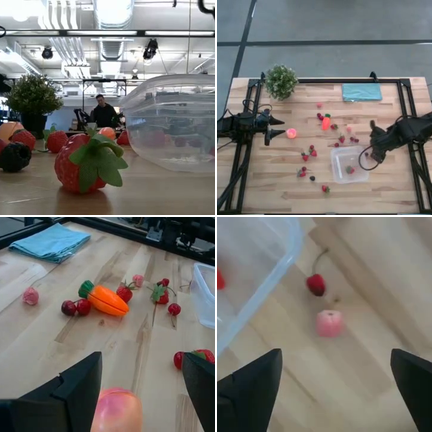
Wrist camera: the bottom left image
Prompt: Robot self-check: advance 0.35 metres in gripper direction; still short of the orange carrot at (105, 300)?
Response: No.

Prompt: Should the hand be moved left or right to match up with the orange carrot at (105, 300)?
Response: Pretty sure it's left.

